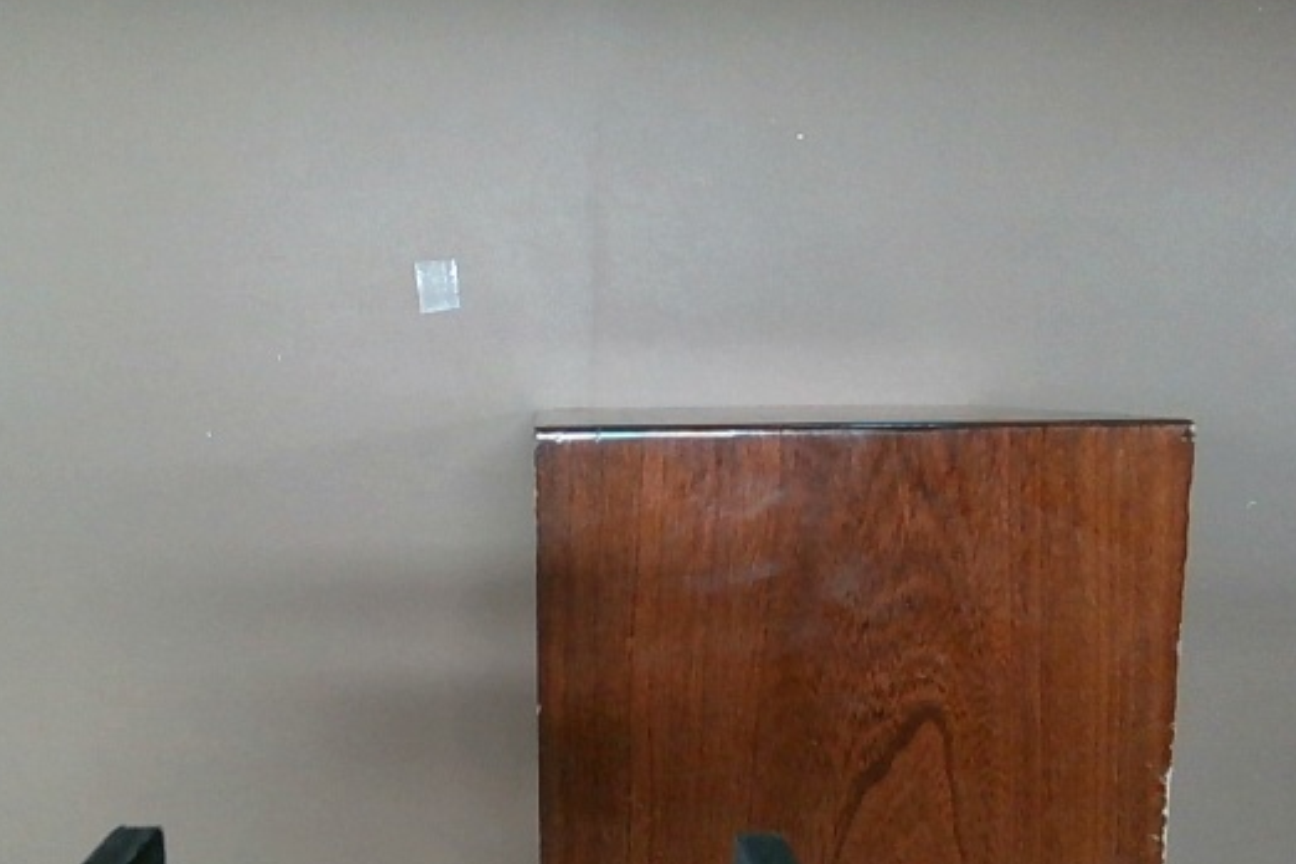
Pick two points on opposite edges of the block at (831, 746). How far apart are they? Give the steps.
Actual size ~ 25.4 cm
Endpoints: (540, 746), (1170, 746)
Size in pixels = 1170 - 540 = 630 px
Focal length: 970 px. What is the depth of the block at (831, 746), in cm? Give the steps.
Depth = focal length * actual size / size in pixels = 970 * 25.4 / 630 = 39.1 cm
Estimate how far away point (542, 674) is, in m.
0.387
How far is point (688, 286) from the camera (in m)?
0.573
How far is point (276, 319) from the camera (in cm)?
58.0
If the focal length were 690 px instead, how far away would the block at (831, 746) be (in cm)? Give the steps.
Depth = focal length * actual size / size in pixels = 690 * 25.4 / 630 = 27.8 cm
